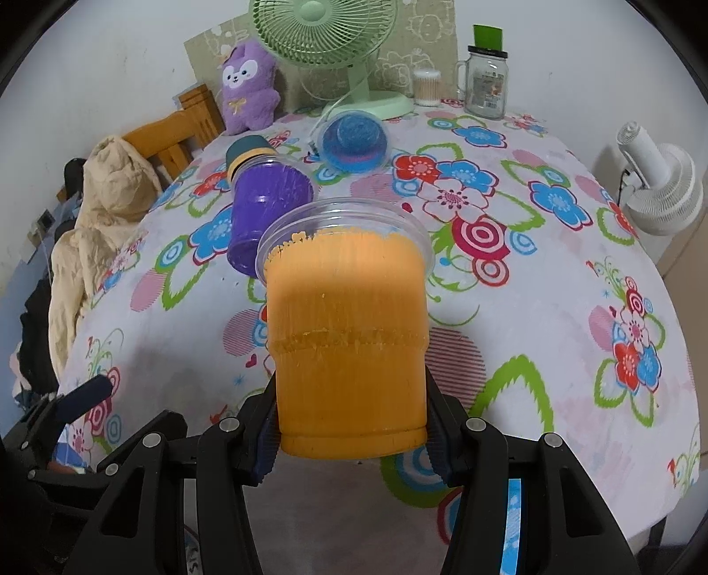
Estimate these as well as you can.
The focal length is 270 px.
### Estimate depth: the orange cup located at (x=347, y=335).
0.080 metres.

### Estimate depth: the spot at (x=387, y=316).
0.084 metres.

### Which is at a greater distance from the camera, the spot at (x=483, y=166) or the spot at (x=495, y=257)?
The spot at (x=483, y=166).

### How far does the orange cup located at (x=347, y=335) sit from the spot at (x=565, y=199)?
0.308 metres.

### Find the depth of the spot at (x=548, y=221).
0.204 metres.

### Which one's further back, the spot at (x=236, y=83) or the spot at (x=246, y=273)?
The spot at (x=236, y=83).

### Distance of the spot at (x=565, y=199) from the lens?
0.221 metres.

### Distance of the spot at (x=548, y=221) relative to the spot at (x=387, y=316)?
0.230 metres.

